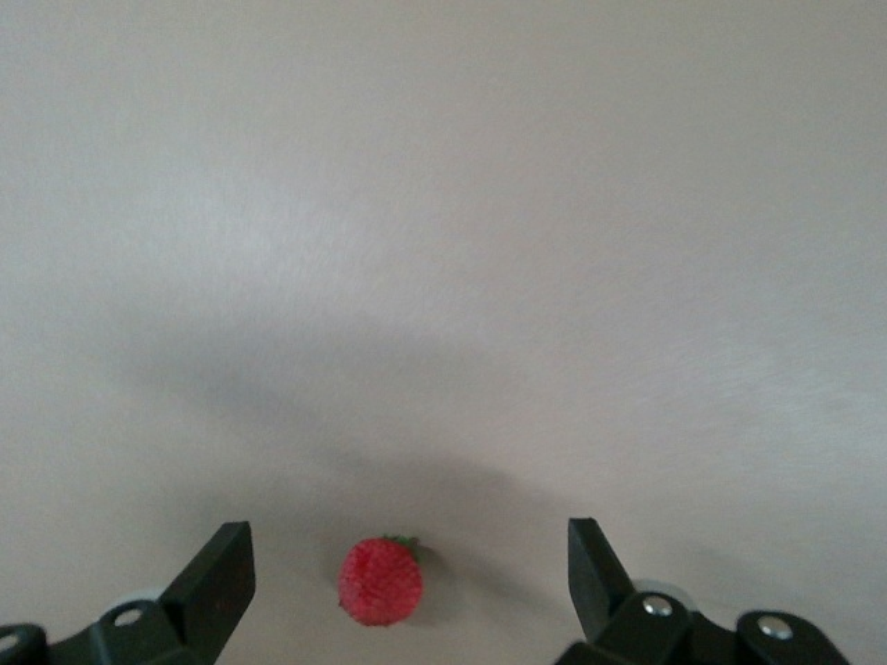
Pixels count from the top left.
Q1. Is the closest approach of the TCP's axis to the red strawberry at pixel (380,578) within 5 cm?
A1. yes

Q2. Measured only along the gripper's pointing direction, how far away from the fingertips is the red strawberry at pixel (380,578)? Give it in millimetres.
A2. roughly 19 mm

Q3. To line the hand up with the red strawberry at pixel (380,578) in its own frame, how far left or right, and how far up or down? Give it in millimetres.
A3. 12 mm left, then 28 mm down

